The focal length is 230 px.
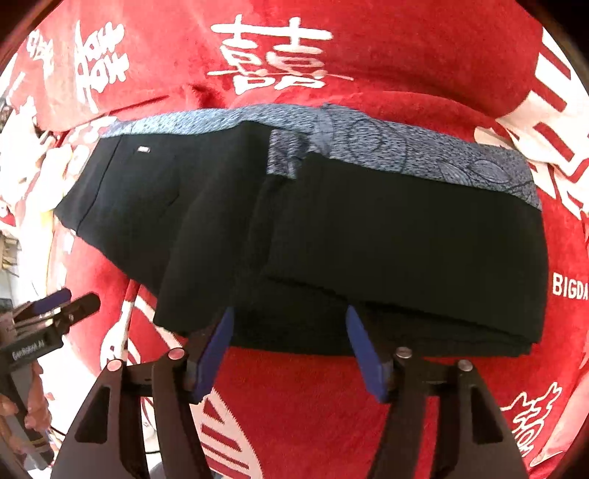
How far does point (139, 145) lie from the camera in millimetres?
209

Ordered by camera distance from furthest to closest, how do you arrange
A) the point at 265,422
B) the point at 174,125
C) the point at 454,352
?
the point at 174,125 > the point at 265,422 > the point at 454,352

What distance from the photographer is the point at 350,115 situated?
14.3 cm

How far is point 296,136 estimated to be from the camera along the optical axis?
15.9 centimetres

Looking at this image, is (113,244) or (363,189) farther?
(113,244)

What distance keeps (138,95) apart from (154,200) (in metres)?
0.228

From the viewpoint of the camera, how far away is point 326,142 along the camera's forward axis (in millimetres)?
146

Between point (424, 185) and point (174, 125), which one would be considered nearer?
point (424, 185)

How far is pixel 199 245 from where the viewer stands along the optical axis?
15.8cm

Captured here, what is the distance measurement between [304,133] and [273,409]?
0.224 metres

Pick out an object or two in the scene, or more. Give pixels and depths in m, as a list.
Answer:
- blue-grey patterned waistband [405, 151]: 0.134 m

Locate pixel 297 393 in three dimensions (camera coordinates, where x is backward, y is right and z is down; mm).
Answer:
(-152, 6, 111)

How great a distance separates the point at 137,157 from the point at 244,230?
184 millimetres

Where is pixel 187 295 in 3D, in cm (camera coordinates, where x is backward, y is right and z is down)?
(-15.5, -7.6, 3.3)

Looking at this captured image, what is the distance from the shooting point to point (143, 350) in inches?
7.13

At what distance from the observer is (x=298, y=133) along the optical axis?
161 millimetres

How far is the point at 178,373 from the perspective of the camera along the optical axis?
0.066 metres

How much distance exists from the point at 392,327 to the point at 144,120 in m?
0.329
